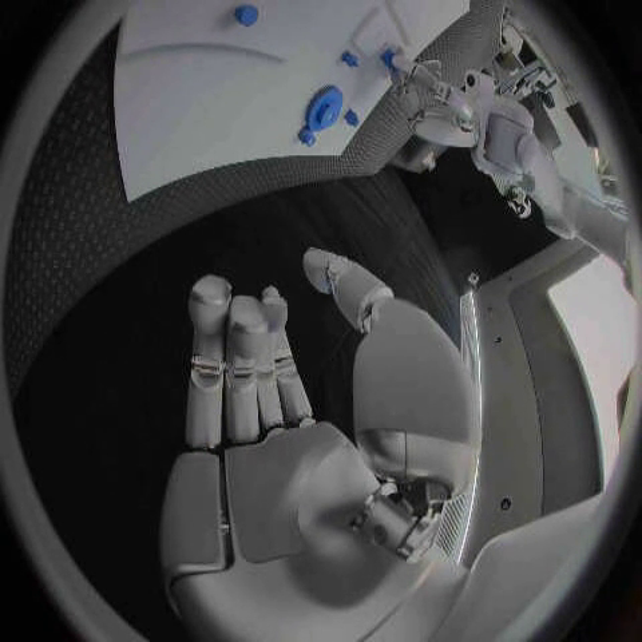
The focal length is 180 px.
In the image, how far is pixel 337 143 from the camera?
30.0 centimetres

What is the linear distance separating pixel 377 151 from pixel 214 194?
53.5 centimetres

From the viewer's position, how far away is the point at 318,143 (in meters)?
0.263

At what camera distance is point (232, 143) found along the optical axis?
0.497ft

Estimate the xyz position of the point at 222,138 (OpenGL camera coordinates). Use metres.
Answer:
(-0.098, 0.153, -0.137)

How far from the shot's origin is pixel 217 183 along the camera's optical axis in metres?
0.186

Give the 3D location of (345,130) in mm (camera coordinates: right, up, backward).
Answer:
(57, 295, -273)

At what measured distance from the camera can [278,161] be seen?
23.9 centimetres

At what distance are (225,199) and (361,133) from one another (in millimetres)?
324

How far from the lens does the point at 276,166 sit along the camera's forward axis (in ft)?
0.805

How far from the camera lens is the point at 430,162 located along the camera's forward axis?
137.7cm

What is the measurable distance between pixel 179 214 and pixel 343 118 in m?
0.286

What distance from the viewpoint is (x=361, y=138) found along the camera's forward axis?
0.341 metres
